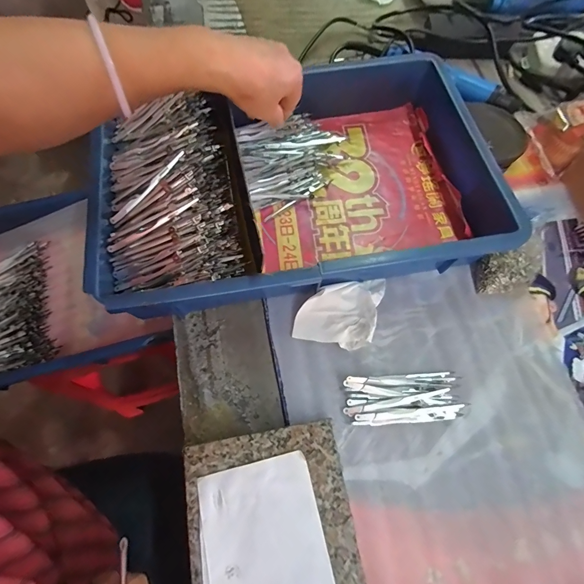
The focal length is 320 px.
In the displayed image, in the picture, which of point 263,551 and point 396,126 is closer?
point 263,551

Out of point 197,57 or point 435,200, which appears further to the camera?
point 435,200

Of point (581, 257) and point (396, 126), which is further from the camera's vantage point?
point (396, 126)

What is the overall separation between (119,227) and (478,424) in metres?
0.414

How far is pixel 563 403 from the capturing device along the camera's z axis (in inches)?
12.96

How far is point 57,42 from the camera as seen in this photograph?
0.673 ft

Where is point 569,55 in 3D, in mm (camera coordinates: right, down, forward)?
(397, -338, 464)

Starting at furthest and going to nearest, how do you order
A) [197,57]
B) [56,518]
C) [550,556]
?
[56,518]
[550,556]
[197,57]

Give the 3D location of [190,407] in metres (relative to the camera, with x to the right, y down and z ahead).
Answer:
(-0.103, 0.117, 0.328)

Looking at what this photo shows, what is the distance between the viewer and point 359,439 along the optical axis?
31.8 centimetres

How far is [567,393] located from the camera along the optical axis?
0.335 m

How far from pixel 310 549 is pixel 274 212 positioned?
34.1 cm

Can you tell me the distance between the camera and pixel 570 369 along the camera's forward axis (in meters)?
0.347

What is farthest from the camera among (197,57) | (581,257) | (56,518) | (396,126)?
(396,126)

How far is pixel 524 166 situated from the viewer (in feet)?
1.460

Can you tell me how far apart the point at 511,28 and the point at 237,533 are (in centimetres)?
75.5

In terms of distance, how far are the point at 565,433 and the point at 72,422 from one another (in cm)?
109.9

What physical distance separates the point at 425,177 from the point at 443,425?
0.308 meters

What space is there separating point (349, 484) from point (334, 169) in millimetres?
366

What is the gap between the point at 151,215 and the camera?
323mm

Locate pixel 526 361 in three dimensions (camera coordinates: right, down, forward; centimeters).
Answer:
(25.1, 7.4, 34.7)

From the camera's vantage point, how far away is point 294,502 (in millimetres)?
269

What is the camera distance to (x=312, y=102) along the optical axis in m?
0.439
